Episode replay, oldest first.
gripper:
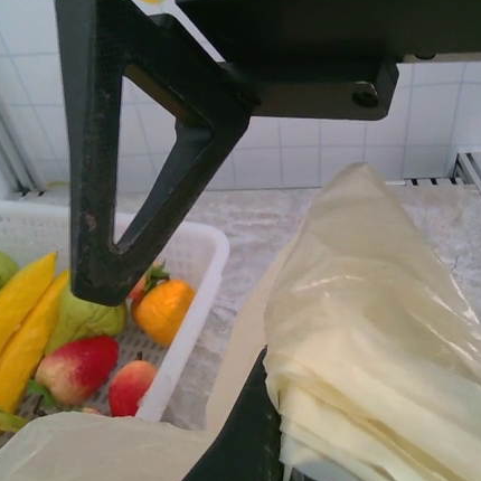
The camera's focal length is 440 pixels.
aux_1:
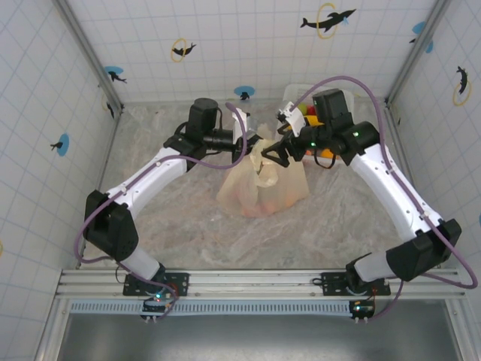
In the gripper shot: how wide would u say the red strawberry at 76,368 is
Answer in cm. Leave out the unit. 6.8
